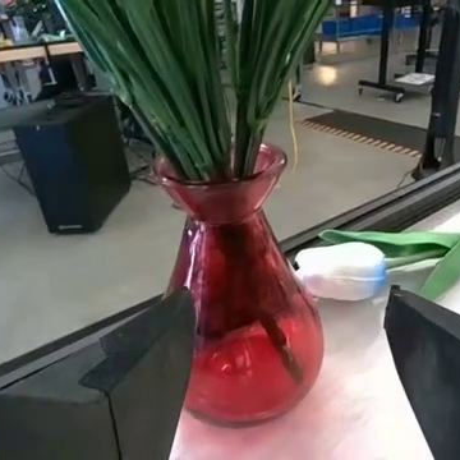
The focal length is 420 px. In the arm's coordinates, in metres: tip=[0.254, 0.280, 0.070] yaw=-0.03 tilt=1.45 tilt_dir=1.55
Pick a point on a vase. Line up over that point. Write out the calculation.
Vase: pixel (242, 335)
Where the gripper would land: below the picture
Error right in the picture ~ -0.017 m
Error up in the picture ~ 0.023 m
Picture right, in the arm's axes = (cos(yaw), sin(yaw)) = (cos(-0.03), sin(-0.03)) = (1.000, -0.030)
Picture up, in the arm's axes = (-sin(yaw), cos(yaw)) = (0.030, 1.000)
Move = error right * picture right + error up * picture up = -0.017 * (1.000, -0.030) + 0.023 * (0.030, 1.000) = (-0.016, 0.024) m
Target = tip + move = (0.254, 0.280) + (-0.016, 0.024) = (0.238, 0.304) m
Length of the move = sqrt((-0.016)**2 + 0.024**2) = 0.029 m
Lined up already (within 0.02 m)? 0.029 >= 0.02, so no
